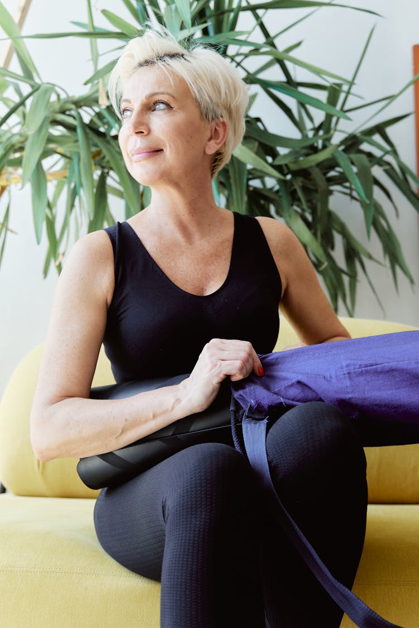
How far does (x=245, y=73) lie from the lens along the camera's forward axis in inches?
90.0

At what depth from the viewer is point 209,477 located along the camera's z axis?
2.53ft

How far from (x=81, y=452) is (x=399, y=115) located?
174cm

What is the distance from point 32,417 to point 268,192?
4.03 feet

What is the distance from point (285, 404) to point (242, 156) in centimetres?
100

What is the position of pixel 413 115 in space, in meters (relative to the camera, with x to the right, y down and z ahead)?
(0.71, -0.70, 2.31)

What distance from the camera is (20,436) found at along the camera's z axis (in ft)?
4.74

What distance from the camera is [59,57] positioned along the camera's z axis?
2.30 meters

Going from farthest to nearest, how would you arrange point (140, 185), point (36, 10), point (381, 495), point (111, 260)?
point (36, 10), point (140, 185), point (381, 495), point (111, 260)

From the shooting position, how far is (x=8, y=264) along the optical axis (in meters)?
2.28

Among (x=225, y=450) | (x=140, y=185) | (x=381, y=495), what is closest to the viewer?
(x=225, y=450)

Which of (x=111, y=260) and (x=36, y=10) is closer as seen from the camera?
(x=111, y=260)

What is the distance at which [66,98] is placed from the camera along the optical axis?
5.98ft

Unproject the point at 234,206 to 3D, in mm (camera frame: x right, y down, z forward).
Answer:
(71, -300, 1833)

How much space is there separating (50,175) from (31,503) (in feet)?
3.40

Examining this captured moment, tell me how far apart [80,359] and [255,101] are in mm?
1584

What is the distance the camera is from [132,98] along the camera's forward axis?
113 centimetres

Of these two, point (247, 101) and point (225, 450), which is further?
point (247, 101)

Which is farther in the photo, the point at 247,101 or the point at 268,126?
the point at 268,126

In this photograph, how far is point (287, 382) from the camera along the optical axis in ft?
2.97

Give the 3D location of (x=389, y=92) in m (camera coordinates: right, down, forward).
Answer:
(0.64, -0.78, 2.33)

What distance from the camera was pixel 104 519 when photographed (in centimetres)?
99

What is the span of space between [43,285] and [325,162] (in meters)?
1.04
